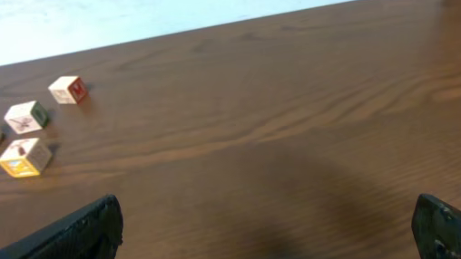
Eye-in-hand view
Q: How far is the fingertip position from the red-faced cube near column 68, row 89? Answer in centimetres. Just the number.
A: 41.9
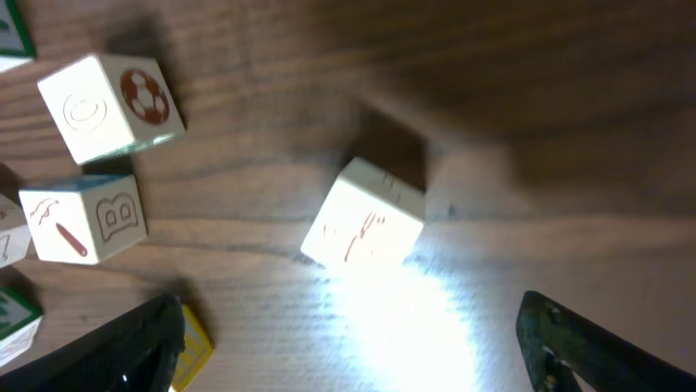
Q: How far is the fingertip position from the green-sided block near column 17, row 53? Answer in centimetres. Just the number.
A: 17.5
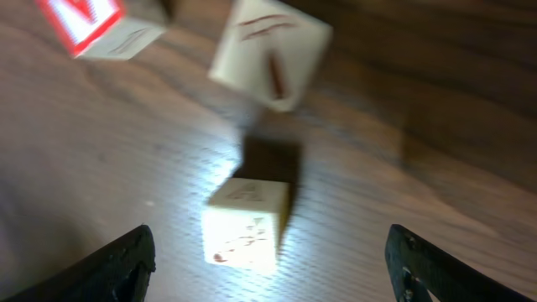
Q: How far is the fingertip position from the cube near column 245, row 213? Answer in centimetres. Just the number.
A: 1.9
